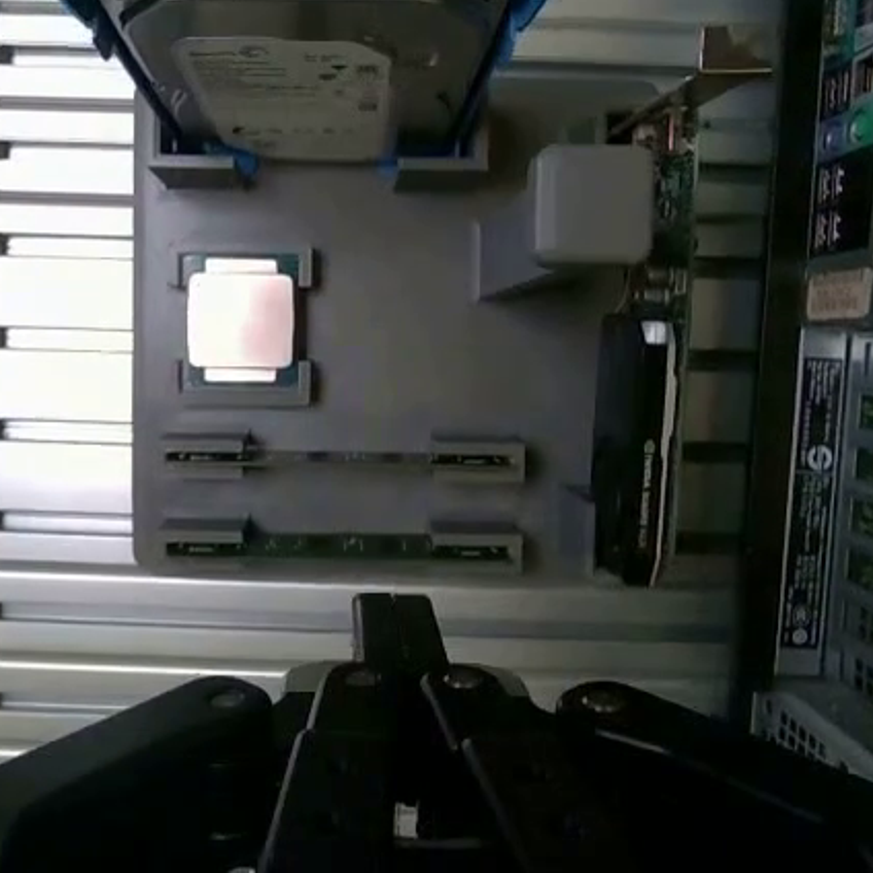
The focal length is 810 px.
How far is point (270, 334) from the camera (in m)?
0.324
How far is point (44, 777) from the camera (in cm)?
8.5
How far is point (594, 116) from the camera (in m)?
0.301
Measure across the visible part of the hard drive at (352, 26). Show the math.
True size: about 11.1 cm
Opposite edges: (83, 22), (519, 30)
Size in pixels = sqrt((519 - 83)^2 + (30 - 22)^2) = 436 px
